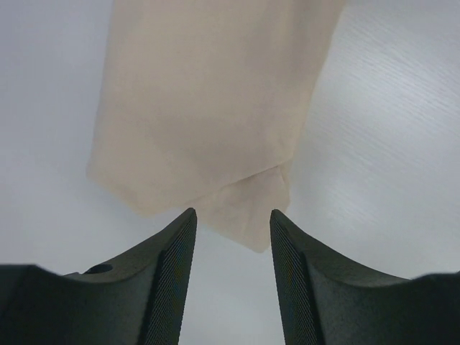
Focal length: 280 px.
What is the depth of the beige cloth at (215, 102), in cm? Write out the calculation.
Real size ≈ 24.6 cm
Opposite edges: (104, 72), (302, 126)
Size in the image = √((302 − 104)² + (126 − 72)²) = 205 px
Distance = focal length × real size / size in the image = 280 × 24.6 / 205 = 33.6 cm
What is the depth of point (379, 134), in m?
0.295
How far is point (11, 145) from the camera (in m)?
0.395
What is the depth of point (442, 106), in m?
0.277
